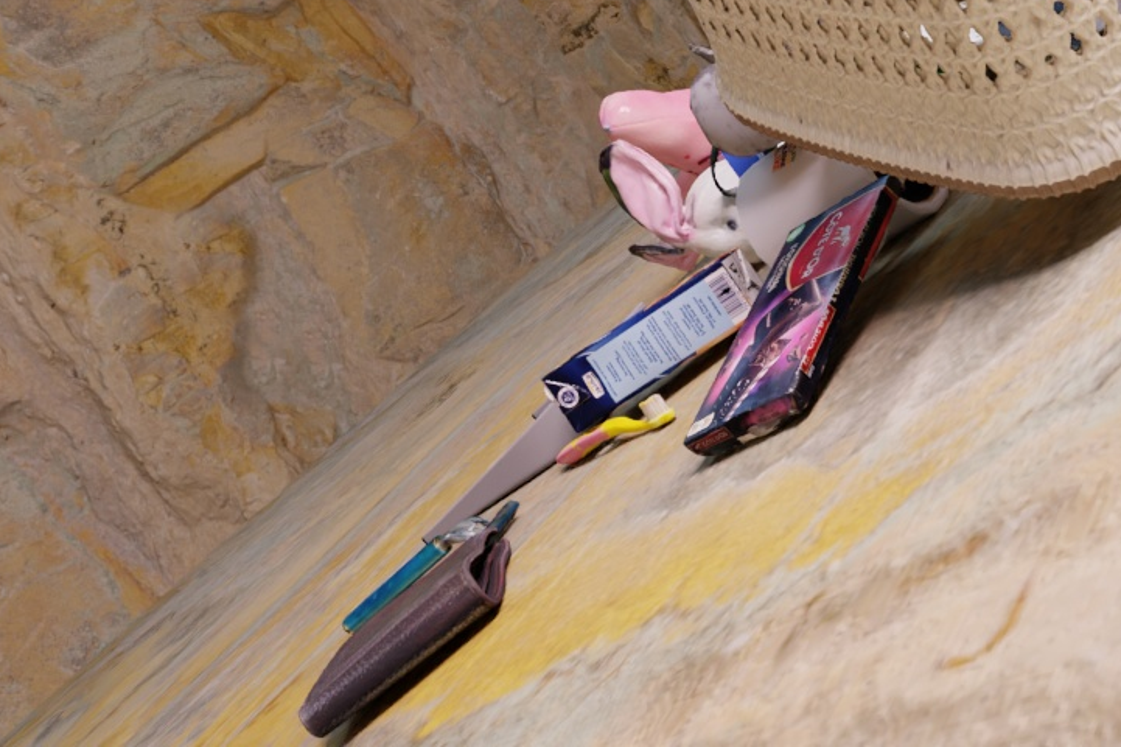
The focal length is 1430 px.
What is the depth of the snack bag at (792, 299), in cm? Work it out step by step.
Edges: (864, 188), (733, 450)
True size: about 13.4 cm
Apparent size = sqrt((864 - 733)^2 + (450 - 188)^2) = 293 px
Depth = focal length * true size / apparent size = 1430 * 13.4 / 293 = 65.4 cm
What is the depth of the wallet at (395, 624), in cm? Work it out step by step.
Edges: (299, 718), (510, 548)
True size: about 13.3 cm
Apparent size = sqrt((510 - 299)^2 + (718 - 548)^2) = 271 px
Depth = focal length * true size / apparent size = 1430 * 13.3 / 271 = 70.2 cm
